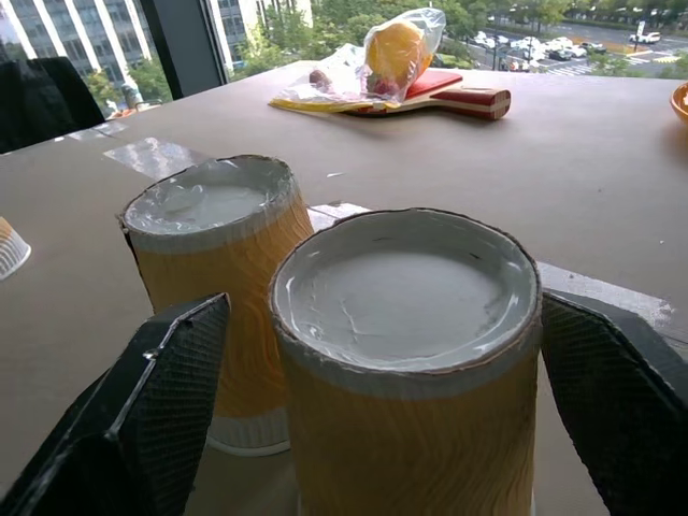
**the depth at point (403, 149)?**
It's 14.5 inches away.

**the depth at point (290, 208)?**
It's 5.0 inches away.

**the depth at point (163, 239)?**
It's 4.5 inches away.

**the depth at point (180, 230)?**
It's 4.5 inches away.

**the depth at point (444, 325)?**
It's 3.1 inches away.

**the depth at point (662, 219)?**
It's 9.1 inches away.

